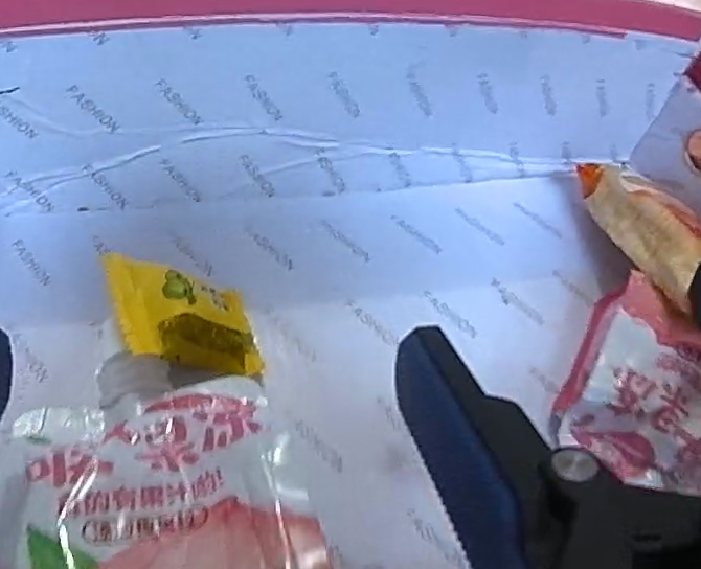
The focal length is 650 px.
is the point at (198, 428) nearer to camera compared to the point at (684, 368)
Yep.

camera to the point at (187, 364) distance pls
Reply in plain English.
The point at (187, 364) lies at roughly 17.0 centimeters from the camera.

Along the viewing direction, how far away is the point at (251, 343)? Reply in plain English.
From where the picture was taken, the point at (251, 343) is about 18.5 centimeters away.

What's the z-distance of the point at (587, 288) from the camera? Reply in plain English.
The camera is separated from the point at (587, 288) by 22.9 centimeters.

